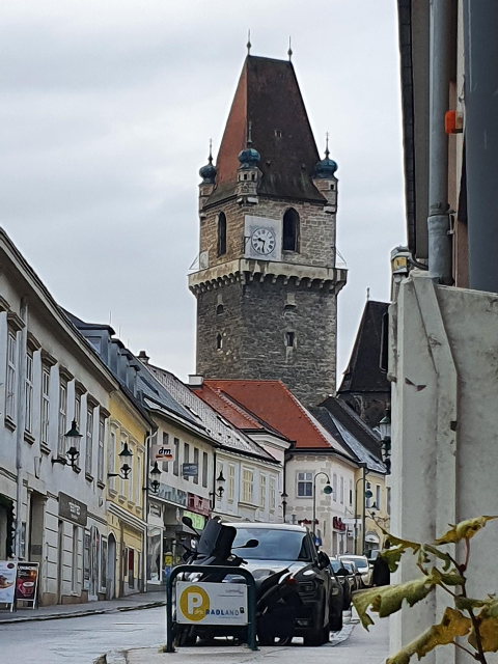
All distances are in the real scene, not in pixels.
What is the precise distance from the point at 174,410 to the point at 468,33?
190ft

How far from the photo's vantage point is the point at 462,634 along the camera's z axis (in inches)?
125

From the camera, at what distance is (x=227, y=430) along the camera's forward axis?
78000mm

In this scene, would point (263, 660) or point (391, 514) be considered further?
point (263, 660)

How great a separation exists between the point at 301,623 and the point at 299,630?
24 centimetres

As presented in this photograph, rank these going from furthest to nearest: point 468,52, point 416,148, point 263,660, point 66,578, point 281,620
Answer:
point 66,578
point 416,148
point 281,620
point 263,660
point 468,52

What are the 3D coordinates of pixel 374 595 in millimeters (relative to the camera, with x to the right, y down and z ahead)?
(277, 582, 3201)

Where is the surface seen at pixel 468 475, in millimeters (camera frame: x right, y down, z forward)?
(663, 434, 4375)

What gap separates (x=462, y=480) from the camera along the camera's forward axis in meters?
4.37

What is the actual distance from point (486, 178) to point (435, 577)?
257 cm

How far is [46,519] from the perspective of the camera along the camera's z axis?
3516 cm

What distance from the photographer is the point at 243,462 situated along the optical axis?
76938 mm

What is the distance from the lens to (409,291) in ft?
14.9

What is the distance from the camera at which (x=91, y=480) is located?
43000 mm

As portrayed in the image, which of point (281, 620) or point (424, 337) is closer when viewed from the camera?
point (424, 337)

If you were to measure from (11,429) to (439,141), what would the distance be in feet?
76.6

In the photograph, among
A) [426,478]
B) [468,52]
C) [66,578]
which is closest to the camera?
[426,478]

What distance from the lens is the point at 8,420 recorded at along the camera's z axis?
3100 cm

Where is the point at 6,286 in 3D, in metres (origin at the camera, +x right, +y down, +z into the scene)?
(-5.11, -0.95, 30.52)

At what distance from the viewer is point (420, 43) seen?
16.0 m

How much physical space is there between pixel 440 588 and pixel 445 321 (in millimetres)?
816

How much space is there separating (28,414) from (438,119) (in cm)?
2521

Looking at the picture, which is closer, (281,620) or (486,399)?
(486,399)
